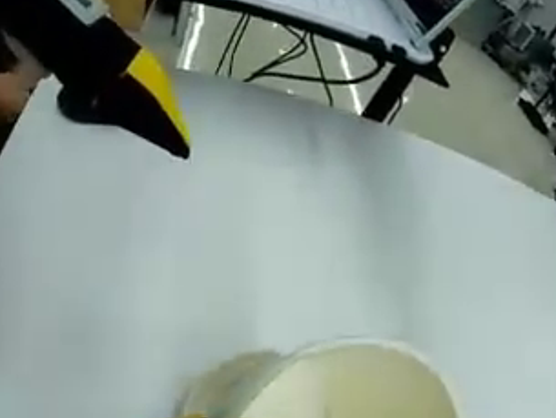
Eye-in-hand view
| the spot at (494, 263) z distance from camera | 47.0 centimeters |
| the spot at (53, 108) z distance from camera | 32.8 centimeters |
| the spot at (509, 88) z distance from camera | 369.7 centimeters |
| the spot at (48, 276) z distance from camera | 24.1 centimeters |
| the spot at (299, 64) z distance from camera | 194.5 centimeters |
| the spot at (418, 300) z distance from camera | 37.4 centimeters |
